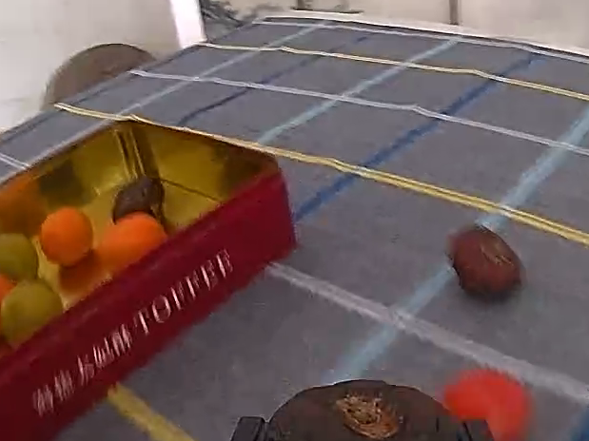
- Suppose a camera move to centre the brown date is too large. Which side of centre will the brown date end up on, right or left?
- left
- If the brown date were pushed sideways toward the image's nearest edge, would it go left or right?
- right
